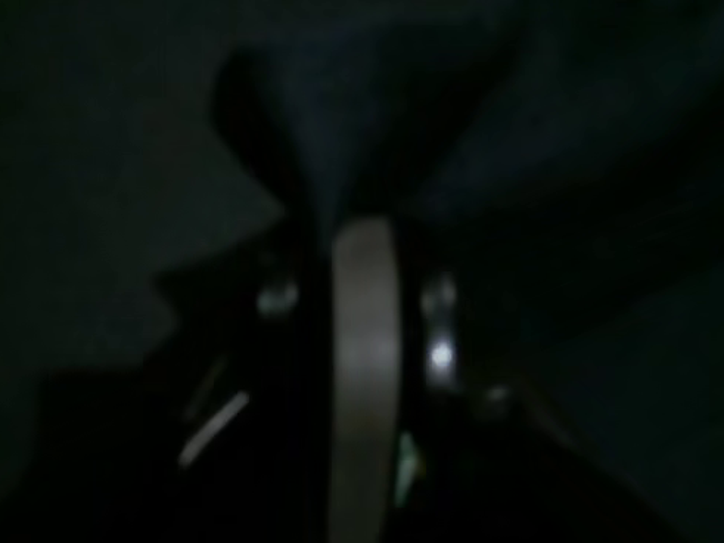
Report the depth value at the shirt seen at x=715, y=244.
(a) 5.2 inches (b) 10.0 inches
(b) 10.0 inches

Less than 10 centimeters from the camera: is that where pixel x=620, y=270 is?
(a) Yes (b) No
(b) No

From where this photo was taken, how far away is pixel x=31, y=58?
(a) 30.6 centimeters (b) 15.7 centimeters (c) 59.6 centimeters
(a) 30.6 centimeters

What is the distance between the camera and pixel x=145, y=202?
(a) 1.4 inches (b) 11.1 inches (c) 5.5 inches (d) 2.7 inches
(b) 11.1 inches

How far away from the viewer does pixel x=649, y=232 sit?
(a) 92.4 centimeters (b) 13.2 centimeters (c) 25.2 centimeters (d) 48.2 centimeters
(c) 25.2 centimeters

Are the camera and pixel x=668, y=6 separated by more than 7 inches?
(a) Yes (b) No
(a) Yes

